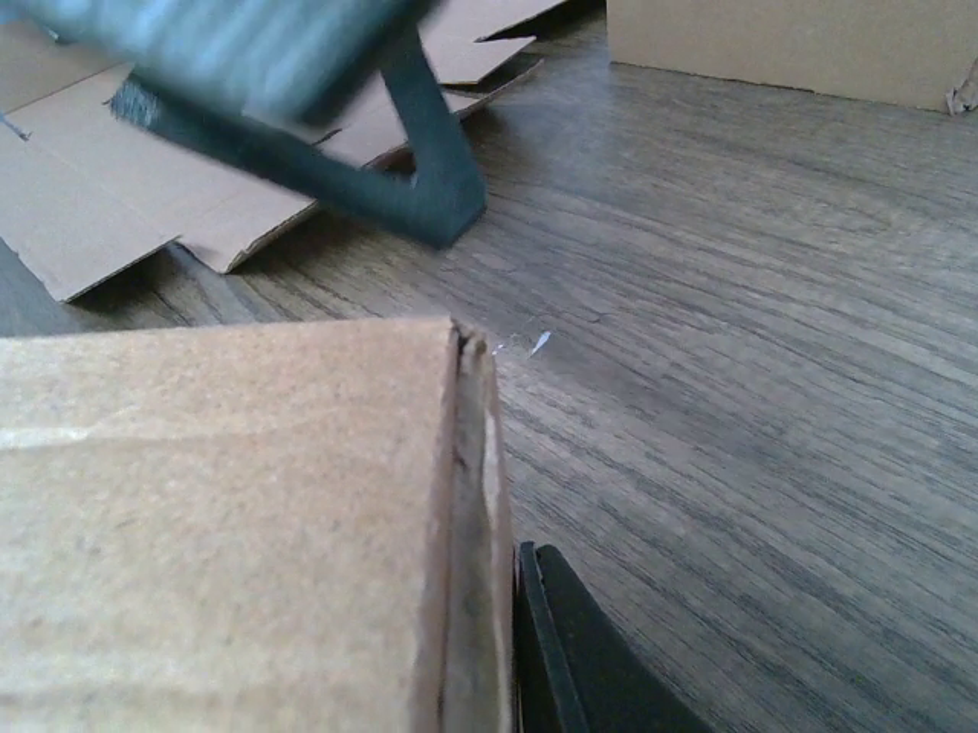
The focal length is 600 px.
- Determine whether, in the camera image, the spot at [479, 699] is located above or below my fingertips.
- Below.
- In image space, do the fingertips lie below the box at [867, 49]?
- Yes.
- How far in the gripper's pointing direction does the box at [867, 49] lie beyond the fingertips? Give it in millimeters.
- 224 mm.
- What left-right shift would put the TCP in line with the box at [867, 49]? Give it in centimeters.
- 16.2 cm to the right.
